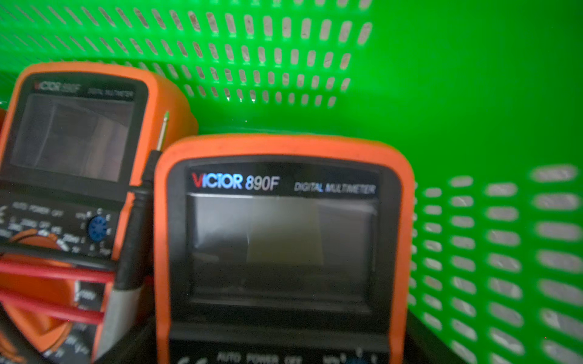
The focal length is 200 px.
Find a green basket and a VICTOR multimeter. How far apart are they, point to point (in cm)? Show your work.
Green basket: pixel (266, 67), depth ≈ 11.5 cm
VICTOR multimeter: pixel (284, 216), depth ≈ 6.3 cm
Gap across the image ≈ 7.1 cm
Depth gap = 11.5 − 6.3 = 5.2 cm
Total distance = √(gap across the image² + depth gap²) = √(7.1² + 5.2²) = 8.8 cm
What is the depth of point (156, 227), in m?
0.064
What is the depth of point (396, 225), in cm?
6.2
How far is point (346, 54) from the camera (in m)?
0.101
